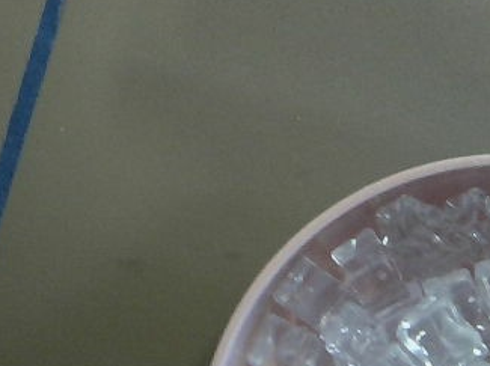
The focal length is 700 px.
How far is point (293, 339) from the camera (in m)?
0.274
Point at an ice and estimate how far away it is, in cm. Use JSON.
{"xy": [434, 333], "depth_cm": 26.1}
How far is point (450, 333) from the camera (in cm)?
26.1
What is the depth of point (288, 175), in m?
0.326
